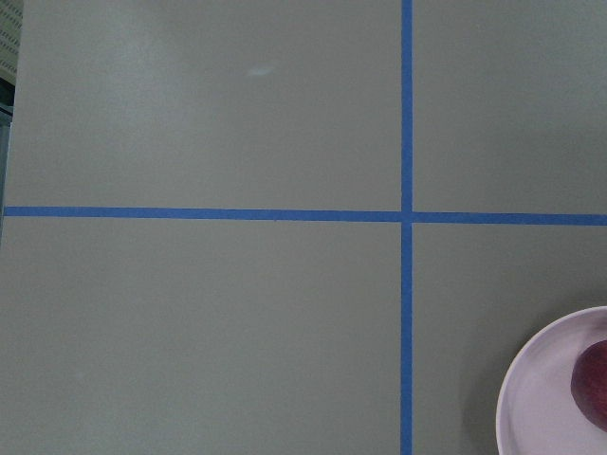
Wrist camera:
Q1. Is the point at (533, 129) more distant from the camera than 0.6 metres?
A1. No

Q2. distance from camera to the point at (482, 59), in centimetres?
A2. About 41.6 centimetres

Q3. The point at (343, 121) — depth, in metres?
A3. About 0.423 metres

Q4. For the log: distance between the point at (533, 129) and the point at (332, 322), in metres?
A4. About 0.257 metres

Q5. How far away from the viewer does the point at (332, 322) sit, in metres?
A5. About 0.406 metres

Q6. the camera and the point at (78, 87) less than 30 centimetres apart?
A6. No

